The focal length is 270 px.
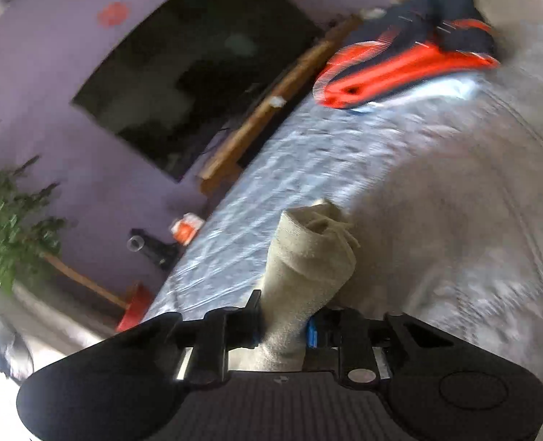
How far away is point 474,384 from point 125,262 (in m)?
1.527

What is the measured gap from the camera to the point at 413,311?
124mm

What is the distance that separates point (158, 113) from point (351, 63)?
97.1 cm

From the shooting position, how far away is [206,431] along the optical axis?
40 mm

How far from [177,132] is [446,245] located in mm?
1101

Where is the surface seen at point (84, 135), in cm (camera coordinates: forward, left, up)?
(109.9, 96.0, 45.0)

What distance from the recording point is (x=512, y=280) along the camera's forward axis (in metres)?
0.087

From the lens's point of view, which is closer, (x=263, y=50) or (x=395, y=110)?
(x=395, y=110)

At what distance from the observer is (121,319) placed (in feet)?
3.434

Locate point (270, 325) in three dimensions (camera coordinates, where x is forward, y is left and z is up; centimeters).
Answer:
(10.8, 0.1, -4.4)

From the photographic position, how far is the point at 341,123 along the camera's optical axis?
339 millimetres

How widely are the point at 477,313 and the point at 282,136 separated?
47.3cm

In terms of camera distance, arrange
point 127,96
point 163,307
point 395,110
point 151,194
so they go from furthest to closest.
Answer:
point 151,194 → point 127,96 → point 163,307 → point 395,110

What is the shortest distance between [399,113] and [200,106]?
0.981 metres

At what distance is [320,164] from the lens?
315 mm

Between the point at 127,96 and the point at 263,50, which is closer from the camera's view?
the point at 127,96

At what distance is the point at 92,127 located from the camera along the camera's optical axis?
1.108 metres

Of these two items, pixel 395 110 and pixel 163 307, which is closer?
pixel 395 110

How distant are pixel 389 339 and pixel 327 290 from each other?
3.6cm

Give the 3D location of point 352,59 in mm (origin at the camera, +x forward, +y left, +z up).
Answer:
(234, -81, 167)

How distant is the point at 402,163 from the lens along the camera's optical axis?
7.88 inches

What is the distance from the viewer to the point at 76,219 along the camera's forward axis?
1163 mm

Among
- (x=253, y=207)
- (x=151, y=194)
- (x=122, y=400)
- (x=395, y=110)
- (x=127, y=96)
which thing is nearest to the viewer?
(x=122, y=400)
